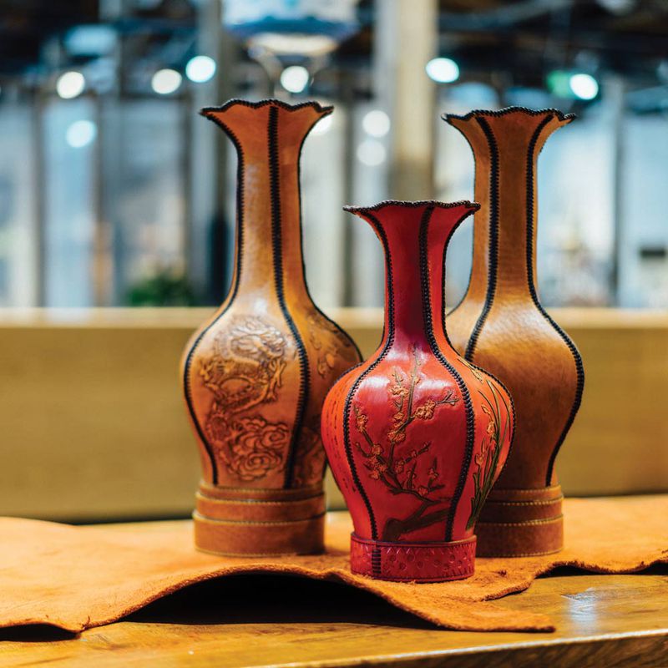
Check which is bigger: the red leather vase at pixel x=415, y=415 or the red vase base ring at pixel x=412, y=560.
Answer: The red leather vase.
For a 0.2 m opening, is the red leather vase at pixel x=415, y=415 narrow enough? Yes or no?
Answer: Yes.
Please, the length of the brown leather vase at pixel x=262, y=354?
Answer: Approximately 0.39 m.
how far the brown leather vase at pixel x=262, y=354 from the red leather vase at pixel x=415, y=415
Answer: Approximately 0.20 m.
